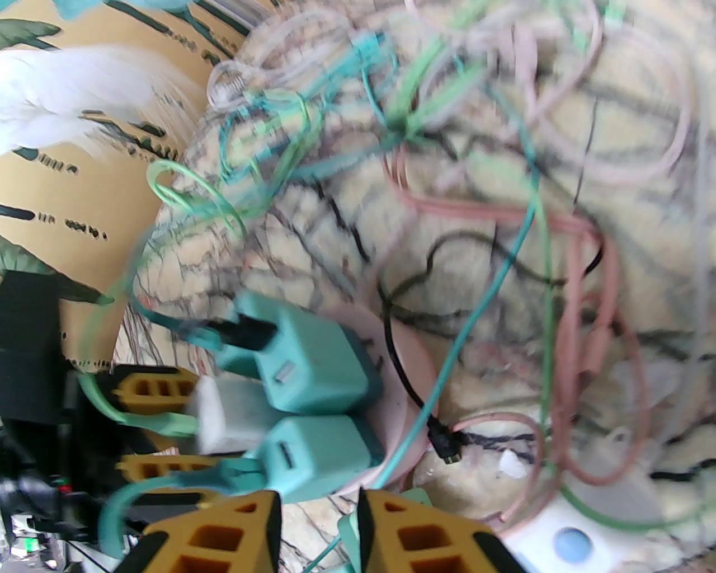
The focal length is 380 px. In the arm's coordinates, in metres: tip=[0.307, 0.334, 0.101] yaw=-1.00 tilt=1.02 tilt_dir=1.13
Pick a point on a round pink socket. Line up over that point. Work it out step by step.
Round pink socket: pixel (391, 416)
Spot straight below the gripper: (453, 444)
Error right in the image ≈ -0.019 m
Error up in the image ≈ 0.016 m
Image right, in the arm's axes = (cos(yaw), sin(yaw)) = (cos(-1.00), sin(-1.00)) = (0.540, -0.841)
Image up, in the arm's axes = (-sin(yaw), cos(yaw)) = (0.841, 0.540)
Move = error right × image right + error up × image up = -0.019 × (0.540, -0.841) + 0.016 × (0.841, 0.540) = (0.003, 0.025) m
New position = tip + move = (0.307, 0.334) + (0.003, 0.025) = (0.310, 0.359) m
Length of the move = √(0.003² + 0.025²) = 0.025 m
Lined up to begin with (within 0.02 m)? 0.025 ≥ 0.02, so no
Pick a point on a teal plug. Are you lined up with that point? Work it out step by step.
Teal plug: pixel (314, 367)
Spot straight below the gripper: (453, 444)
Error right in the image ≈ -0.027 m
Error up in the image ≈ 0.035 m
Image right, in the arm's axes = (cos(yaw), sin(yaw)) = (cos(-1.00), sin(-1.00)) = (0.540, -0.841)
Image up, in the arm's axes = (-sin(yaw), cos(yaw)) = (0.841, 0.540)
Move = error right × image right + error up × image up = -0.027 × (0.540, -0.841) + 0.035 × (0.841, 0.540) = (0.015, 0.042) m
New position = tip + move = (0.307, 0.334) + (0.015, 0.042) = (0.322, 0.376) m
Length of the move = √(0.015² + 0.042²) = 0.045 m
Lined up (within 0.02 m)? 0.045 ≥ 0.02, so no
